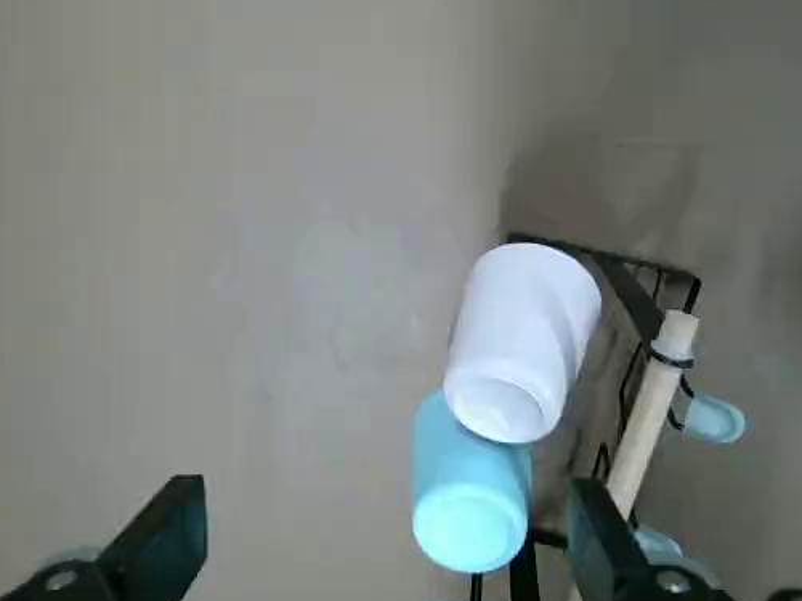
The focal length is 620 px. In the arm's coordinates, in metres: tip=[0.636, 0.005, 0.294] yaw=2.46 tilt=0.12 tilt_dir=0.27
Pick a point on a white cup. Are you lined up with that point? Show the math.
White cup: pixel (530, 306)
Spot straight below the gripper: (447, 265)
Offset right in the image ~ 0.047 m
Offset up in the image ~ 0.005 m (measured parallel to the ground, though from here the point appears below the landing spot)
Image right, in the arm's axes = (cos(yaw), sin(yaw)) = (cos(2.46), sin(2.46)) = (-0.777, 0.630)
Image up, in the arm's axes = (-sin(yaw), cos(yaw)) = (-0.630, -0.777)
Move = offset right * image right + offset up * image up = 0.047 * (-0.777, 0.630) + 0.005 * (-0.630, -0.777) = (-0.040, 0.026) m
Target = tip + move = (0.636, 0.005) + (-0.040, 0.026) = (0.596, 0.031) m
Length of the move = sqrt((-0.040)**2 + 0.026**2) = 0.048 m
Lined up (within 0.02 m)? 0.048 >= 0.02, so no
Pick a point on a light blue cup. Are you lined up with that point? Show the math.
Light blue cup: pixel (473, 483)
Spot straight below the gripper: (447, 265)
Offset right in the image ~ 0.021 m
Offset up in the image ~ -0.075 m
Image right, in the arm's axes = (cos(yaw), sin(yaw)) = (cos(2.46), sin(2.46)) = (-0.777, 0.630)
Image up, in the arm's axes = (-sin(yaw), cos(yaw)) = (-0.630, -0.777)
Move = offset right * image right + offset up * image up = 0.021 * (-0.777, 0.630) + (-0.075) * (-0.630, -0.777) = (0.031, 0.072) m
Target = tip + move = (0.636, 0.005) + (0.031, 0.072) = (0.667, 0.077) m
Length of the move = sqrt(0.031**2 + 0.072**2) = 0.078 m
Lined up (within 0.02 m)? 0.078 >= 0.02, so no
